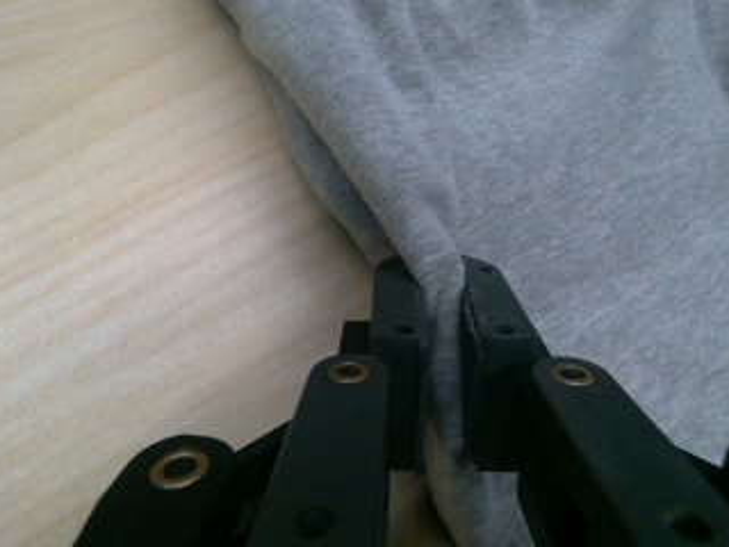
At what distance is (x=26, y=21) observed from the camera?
14.0 cm

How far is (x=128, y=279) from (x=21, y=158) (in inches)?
1.65

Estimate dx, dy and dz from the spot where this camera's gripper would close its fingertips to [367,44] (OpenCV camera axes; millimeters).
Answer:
(-15, -60, 1)

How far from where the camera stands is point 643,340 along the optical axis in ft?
0.34

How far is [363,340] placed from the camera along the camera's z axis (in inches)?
3.33

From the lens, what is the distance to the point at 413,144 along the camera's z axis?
99 millimetres

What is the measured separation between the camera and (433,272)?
0.09m

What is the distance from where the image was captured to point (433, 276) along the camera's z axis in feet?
0.30

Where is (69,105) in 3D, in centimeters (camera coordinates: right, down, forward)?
(-7.5, -4.3, 13.0)

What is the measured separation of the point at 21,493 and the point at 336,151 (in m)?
0.09

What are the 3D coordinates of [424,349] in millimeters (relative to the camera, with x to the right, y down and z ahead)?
(10, 12, 80)

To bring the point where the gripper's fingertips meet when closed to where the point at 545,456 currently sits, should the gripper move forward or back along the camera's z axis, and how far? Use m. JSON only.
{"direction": "back", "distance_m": 0.045}

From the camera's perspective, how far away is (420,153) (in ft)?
0.32

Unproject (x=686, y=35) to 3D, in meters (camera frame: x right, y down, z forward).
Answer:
(0.101, -0.075, 0.148)

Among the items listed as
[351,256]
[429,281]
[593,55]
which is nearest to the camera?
[429,281]

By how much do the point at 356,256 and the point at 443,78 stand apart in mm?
50

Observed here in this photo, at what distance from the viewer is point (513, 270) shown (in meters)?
0.11

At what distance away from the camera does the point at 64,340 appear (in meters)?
0.10

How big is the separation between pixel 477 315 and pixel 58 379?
0.08 m

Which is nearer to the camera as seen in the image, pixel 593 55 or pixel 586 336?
pixel 586 336

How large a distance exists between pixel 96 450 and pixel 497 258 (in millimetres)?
89

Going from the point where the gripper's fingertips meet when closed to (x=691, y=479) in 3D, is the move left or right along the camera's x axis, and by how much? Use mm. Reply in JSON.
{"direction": "right", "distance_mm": 19}

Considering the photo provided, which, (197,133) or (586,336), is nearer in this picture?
(586,336)

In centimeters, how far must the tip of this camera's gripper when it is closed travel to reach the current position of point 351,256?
2.2

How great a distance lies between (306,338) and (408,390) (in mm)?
40

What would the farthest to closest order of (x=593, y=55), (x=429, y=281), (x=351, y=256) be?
(x=593, y=55)
(x=351, y=256)
(x=429, y=281)

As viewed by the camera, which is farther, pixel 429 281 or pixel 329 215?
pixel 329 215
